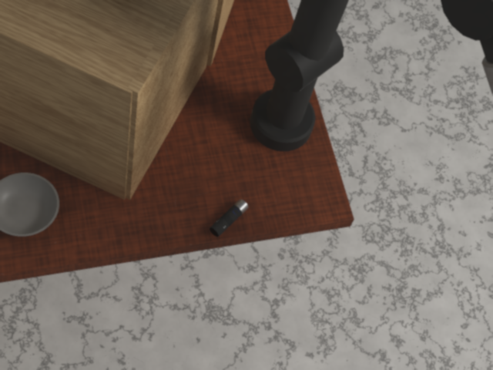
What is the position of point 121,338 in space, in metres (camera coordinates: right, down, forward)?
(-0.278, 0.342, 2.154)

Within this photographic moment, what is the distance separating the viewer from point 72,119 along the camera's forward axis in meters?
1.267

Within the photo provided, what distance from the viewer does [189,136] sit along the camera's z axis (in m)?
1.466

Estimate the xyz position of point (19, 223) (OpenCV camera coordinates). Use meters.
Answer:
(-0.318, 0.055, 1.359)

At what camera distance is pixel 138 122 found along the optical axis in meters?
1.226

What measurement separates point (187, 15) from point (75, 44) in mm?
150

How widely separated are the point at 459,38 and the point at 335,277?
81.9 centimetres

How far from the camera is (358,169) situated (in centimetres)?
243.7

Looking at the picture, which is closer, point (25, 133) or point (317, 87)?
point (25, 133)

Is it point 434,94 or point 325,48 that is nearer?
point 325,48

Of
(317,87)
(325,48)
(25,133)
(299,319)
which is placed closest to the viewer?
(325,48)

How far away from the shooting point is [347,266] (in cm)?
231.1

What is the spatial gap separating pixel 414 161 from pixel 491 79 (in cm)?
144.5

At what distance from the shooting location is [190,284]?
2.235 metres

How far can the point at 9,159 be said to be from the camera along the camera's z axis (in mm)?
1407

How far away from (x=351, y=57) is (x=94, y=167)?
136.8 cm

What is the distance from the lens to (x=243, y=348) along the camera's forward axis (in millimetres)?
2183
